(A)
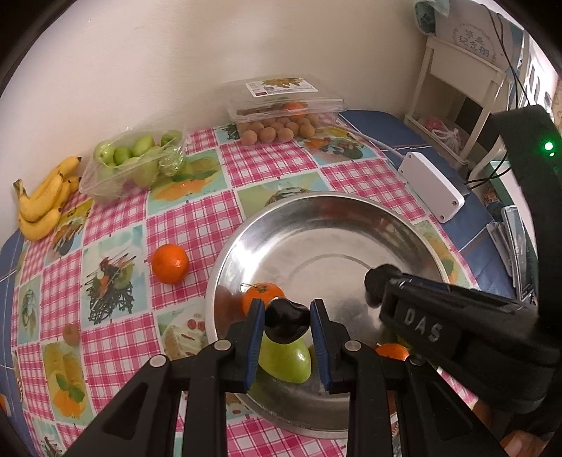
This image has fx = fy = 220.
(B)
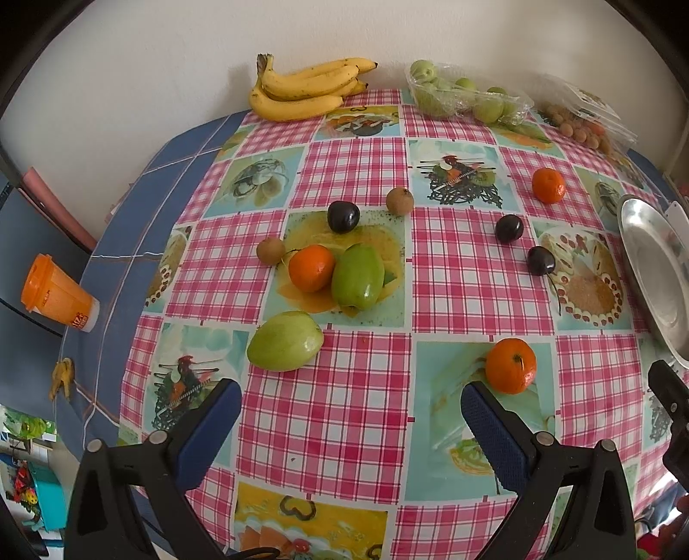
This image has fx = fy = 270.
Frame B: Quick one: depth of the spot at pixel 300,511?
~14.2 centimetres.
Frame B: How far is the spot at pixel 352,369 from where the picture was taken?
~18.2 centimetres.
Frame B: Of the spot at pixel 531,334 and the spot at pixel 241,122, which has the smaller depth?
The spot at pixel 531,334.
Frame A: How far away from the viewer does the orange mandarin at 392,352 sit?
~14.8 centimetres.
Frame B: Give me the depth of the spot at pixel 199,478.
~6.1 centimetres.
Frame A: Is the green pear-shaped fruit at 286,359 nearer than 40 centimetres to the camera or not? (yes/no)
Yes.
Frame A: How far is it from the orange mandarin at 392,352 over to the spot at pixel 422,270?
~9.9 centimetres.
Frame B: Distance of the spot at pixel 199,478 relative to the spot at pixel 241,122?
~54.2 centimetres.
